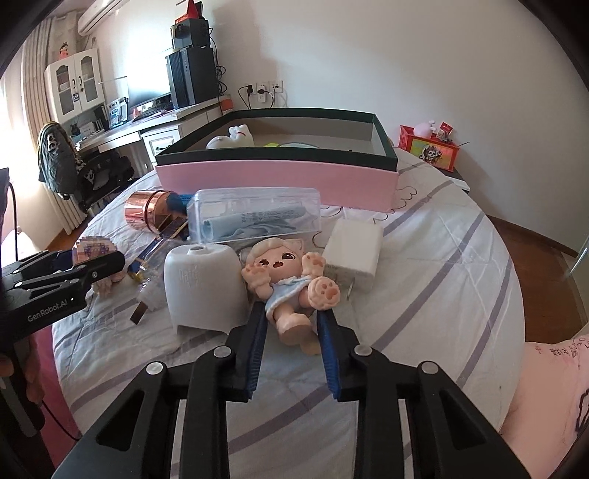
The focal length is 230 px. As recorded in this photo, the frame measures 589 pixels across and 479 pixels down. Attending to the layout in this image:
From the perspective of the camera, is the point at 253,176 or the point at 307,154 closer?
the point at 307,154

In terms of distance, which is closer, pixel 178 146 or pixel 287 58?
pixel 178 146

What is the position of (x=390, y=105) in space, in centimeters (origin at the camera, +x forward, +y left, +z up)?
(102.2, -58.2, 85.1)

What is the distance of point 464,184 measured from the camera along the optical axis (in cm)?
90.2

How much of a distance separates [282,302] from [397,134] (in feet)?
4.674

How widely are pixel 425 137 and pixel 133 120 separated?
6.503ft

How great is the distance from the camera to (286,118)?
1.224 feet

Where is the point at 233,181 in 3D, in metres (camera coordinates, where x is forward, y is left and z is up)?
(0.231, 0.061, 0.076)

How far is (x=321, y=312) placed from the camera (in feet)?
0.344

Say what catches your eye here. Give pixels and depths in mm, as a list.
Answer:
- little doll [291,280]: 113 mm
- white charger [353,251]: 151 mm
- white plastic shell [203,284]: 112 mm

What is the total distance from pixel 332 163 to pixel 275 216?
0.088 meters

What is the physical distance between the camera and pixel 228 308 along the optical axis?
0.116 metres

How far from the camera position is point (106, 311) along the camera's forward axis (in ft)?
0.453

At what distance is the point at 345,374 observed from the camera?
67 millimetres

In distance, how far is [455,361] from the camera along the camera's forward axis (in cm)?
10.2

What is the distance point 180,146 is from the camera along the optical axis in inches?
10.63

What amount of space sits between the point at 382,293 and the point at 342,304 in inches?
1.18

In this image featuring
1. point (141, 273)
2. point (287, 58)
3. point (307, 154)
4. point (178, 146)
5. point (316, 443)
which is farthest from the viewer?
point (287, 58)
